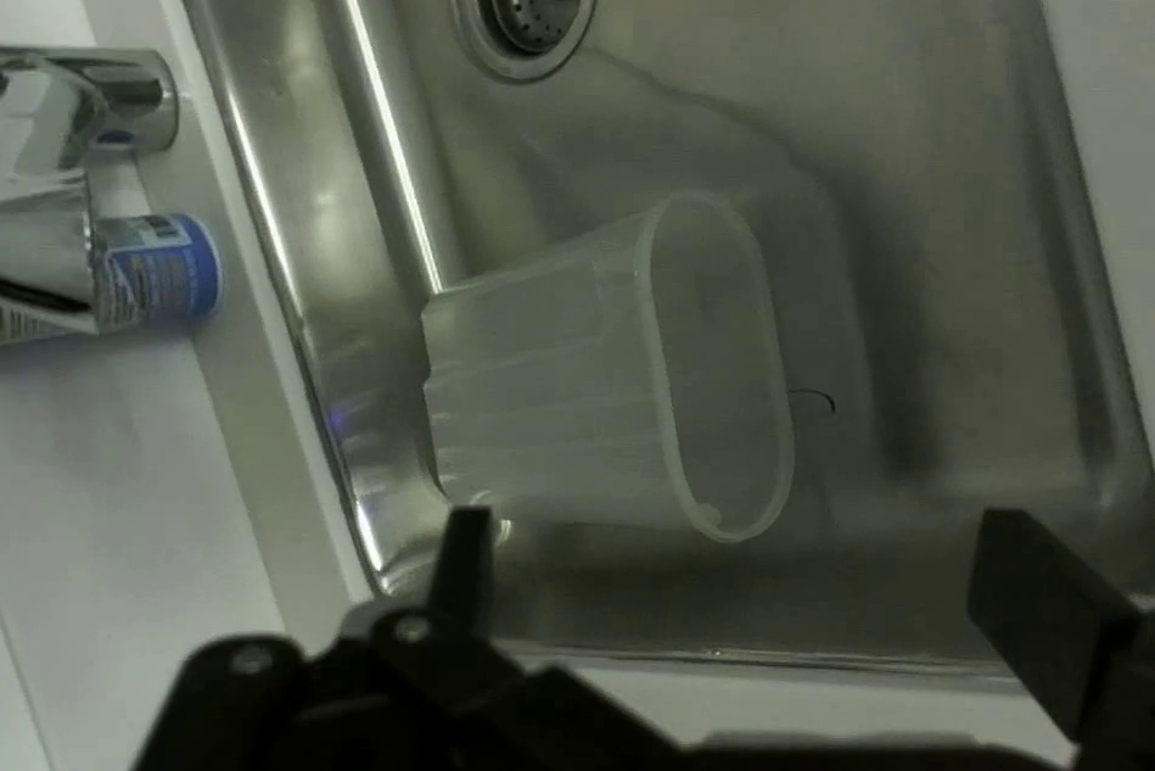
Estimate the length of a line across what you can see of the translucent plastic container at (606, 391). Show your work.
Real size: about 14.9 cm
Edges: (580, 236), (627, 523)
Size in the image = sqrt((627 - 580)^2 + (523 - 236)^2) = 291 px
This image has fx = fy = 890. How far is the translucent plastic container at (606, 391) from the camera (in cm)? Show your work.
Depth = focal length * real size / size in the image = 890 * 14.9 / 291 = 45.6 cm
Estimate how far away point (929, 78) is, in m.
0.378
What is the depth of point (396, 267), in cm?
60.2
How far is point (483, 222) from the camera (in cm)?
58.4
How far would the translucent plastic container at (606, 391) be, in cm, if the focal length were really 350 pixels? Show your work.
Depth = focal length * real size / size in the image = 350 * 14.9 / 291 = 17.9 cm
